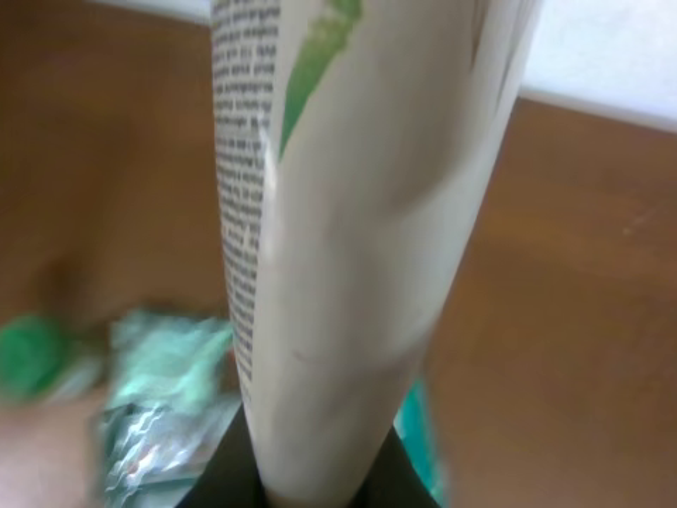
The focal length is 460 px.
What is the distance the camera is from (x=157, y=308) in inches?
17.82

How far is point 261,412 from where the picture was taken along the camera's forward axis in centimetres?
6.5

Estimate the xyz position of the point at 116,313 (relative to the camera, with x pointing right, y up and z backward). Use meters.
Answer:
(-0.231, -0.062, -0.458)

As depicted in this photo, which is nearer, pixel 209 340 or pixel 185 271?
pixel 209 340

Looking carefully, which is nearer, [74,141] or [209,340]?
[209,340]

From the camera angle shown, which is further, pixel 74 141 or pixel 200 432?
pixel 74 141

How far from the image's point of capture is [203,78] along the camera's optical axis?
0.520m

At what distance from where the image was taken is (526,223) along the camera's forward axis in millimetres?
422

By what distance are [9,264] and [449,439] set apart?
50.2 cm

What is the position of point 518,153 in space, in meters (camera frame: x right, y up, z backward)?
(0.167, 0.094, -0.441)

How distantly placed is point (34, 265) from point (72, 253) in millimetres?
50

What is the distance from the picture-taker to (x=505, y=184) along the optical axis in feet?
1.425

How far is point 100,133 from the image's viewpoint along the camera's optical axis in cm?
52.5

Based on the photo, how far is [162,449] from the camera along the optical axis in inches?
15.72

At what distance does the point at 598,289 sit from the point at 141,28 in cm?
58.5

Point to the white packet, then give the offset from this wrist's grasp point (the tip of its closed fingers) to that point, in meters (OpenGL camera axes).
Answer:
(336, 254), offset (0.007, 0.034, 0.039)

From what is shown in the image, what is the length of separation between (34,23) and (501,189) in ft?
2.116

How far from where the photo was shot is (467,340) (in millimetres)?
401
